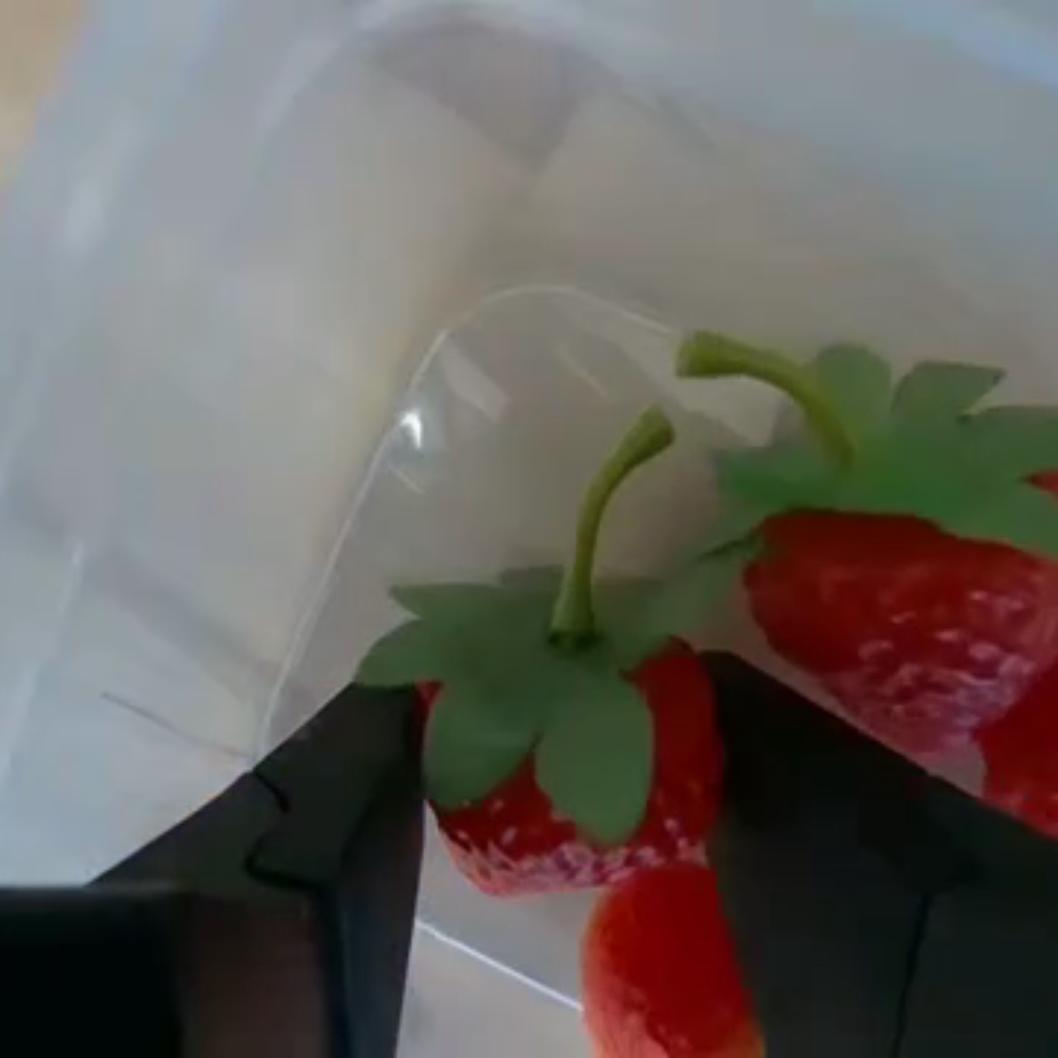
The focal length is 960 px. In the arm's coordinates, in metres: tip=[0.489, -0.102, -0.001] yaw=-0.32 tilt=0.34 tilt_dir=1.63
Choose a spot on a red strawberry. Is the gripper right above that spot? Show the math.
Red strawberry: at (568, 780)
Where the gripper would land: (576, 704)
Offset right in the picture ~ 0.001 m
Offset up in the picture ~ -0.002 m
Picture right, in the arm's axes = (cos(yaw), sin(yaw)) = (cos(-0.32), sin(-0.32)) = (0.949, -0.315)
Picture up, in the arm's axes = (-sin(yaw), cos(yaw)) = (0.315, 0.949)
Move = offset right * picture right + offset up * picture up = 0.001 * (0.949, -0.315) + (-0.002) * (0.315, 0.949) = (0.000, -0.002) m
New position = tip + move = (0.489, -0.102) + (0.000, -0.002) = (0.489, -0.104) m
Length of the move = sqrt(0.000**2 + (-0.002)**2) = 0.002 m
Lined up (within 0.02 m)? 0.002 < 0.02, so yes
